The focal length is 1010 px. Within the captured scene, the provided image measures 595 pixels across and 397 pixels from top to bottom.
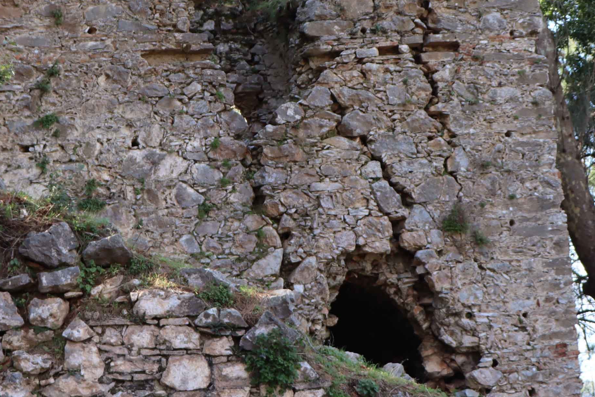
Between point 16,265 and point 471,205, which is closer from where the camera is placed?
point 16,265

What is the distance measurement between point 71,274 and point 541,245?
16.0 ft

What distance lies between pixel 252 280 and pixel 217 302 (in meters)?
2.41

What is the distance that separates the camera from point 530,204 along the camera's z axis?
31.9 feet

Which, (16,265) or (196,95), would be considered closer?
(16,265)

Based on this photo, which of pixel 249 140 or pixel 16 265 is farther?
pixel 249 140

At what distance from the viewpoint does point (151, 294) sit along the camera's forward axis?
6.62 m

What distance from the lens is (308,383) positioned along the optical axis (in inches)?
260

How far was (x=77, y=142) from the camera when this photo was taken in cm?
933

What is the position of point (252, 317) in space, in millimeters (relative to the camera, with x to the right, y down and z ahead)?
(-299, 781, 6743)

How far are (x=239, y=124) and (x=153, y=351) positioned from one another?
355 centimetres

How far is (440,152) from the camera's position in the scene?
9666 millimetres

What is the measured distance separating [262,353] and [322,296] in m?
2.71

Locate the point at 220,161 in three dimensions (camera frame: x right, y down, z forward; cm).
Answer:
(-72, -35, 945)

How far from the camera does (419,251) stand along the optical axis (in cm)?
945

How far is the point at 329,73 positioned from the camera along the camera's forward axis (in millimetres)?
9584

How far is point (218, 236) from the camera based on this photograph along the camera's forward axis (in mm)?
9261

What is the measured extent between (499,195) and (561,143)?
362 centimetres

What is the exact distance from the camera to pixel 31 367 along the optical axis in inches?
248

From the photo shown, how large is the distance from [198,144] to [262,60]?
175 centimetres

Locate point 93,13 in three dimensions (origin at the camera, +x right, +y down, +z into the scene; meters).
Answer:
(-1.96, -1.77, 9.56)
